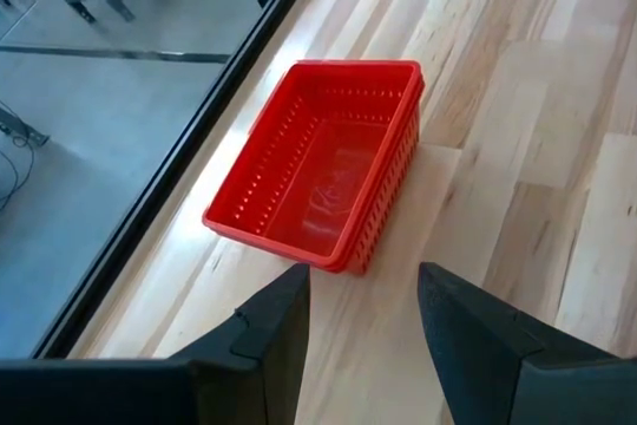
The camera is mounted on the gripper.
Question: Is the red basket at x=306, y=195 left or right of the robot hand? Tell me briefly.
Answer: Left, that's it.

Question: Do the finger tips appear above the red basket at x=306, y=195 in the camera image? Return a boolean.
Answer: False.

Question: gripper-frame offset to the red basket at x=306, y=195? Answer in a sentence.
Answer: You'd move 0.034 m left, 0.037 m down and 0.208 m forward.

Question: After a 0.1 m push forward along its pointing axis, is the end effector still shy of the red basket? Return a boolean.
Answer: True

